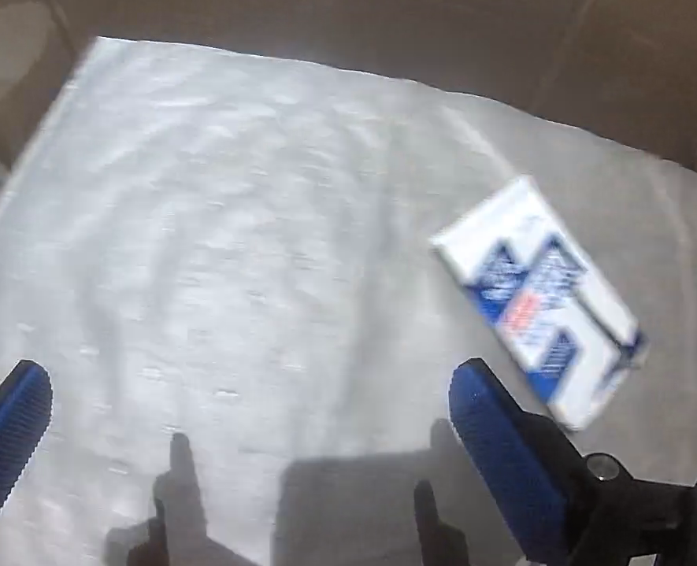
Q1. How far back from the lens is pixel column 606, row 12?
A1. 26.6 cm

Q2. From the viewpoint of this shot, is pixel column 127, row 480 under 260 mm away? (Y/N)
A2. Y

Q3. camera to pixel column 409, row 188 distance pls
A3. 24.2 cm

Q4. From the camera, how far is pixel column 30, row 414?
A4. 8.9 cm

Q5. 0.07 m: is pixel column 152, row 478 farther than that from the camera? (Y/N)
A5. Y

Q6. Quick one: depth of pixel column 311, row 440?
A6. 19.4 cm

